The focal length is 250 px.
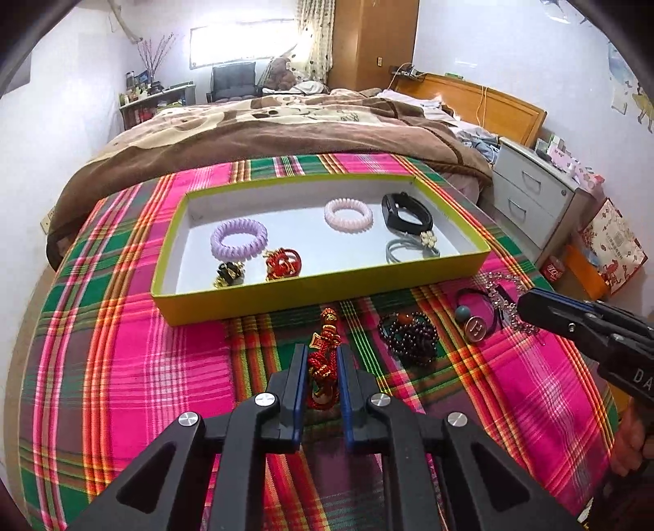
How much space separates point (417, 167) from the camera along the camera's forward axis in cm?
40.2

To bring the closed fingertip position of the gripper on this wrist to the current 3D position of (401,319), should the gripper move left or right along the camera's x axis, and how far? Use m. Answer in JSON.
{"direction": "right", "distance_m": 0.053}

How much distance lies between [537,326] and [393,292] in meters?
0.12

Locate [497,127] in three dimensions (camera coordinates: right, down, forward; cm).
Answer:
(101.5, -92.9, 98.8)

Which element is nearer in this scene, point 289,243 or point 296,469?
point 296,469

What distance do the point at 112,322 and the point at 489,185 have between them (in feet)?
3.98

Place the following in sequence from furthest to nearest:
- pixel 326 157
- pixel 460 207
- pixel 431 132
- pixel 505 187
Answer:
1. pixel 431 132
2. pixel 505 187
3. pixel 326 157
4. pixel 460 207

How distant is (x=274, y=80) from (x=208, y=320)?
2.79 m

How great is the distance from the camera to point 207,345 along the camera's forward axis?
6.01 inches

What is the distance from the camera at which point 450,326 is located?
0.18 m

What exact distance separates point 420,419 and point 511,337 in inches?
6.55

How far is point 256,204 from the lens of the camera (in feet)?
0.85

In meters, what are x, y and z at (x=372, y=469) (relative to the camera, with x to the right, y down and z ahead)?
(0.027, 0.100, 0.109)

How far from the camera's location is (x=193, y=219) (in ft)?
0.79

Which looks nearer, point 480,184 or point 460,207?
point 460,207

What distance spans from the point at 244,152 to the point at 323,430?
2.274 ft

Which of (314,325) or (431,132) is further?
(431,132)

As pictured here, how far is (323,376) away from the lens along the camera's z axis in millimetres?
112

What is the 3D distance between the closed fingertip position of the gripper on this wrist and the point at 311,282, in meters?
0.05

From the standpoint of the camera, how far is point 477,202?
96.1 cm

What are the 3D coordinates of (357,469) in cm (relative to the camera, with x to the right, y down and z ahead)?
(1.8, 9.9, 10.9)

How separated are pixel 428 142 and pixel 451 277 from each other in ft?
2.70

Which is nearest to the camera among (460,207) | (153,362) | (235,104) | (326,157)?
(153,362)

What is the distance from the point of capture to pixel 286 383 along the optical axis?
9.1 centimetres

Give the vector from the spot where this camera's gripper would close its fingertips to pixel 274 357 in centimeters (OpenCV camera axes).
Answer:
(-3.1, 1.1, 2.2)

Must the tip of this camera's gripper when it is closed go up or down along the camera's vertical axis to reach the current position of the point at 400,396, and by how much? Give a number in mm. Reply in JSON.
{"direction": "down", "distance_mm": 33}

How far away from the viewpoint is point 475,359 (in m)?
0.16
